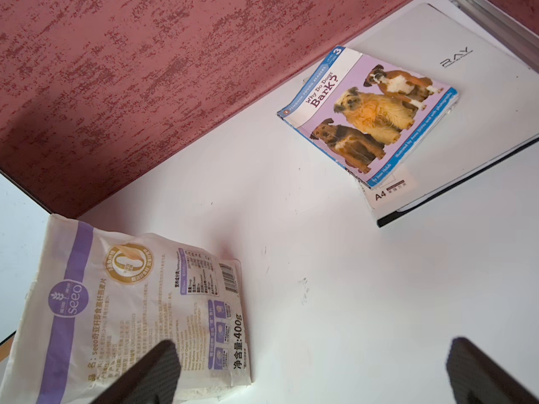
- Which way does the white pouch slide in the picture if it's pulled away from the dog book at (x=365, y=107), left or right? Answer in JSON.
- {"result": "left"}
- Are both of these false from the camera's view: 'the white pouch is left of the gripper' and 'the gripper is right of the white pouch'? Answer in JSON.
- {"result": "no"}
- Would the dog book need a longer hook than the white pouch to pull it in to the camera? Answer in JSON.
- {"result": "yes"}
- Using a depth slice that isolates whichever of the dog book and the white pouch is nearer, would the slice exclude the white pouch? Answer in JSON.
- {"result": "no"}
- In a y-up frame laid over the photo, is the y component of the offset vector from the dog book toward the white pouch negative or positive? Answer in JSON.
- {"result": "negative"}
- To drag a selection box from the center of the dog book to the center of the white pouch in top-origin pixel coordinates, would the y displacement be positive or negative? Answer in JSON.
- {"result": "positive"}
